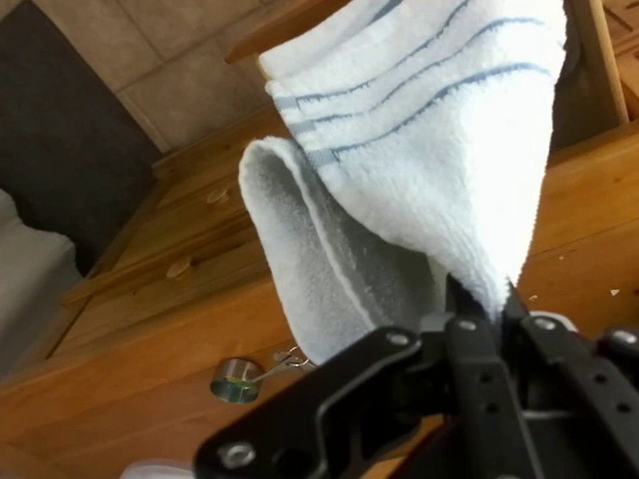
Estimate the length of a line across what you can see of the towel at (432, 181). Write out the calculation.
Physical size ≈ 10.9 cm
Opposite edges: (239, 181), (541, 181)
Apparent size = 541 - 239 = 302 px
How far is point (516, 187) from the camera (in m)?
0.152
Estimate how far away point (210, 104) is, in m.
1.326
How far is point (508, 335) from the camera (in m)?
0.137
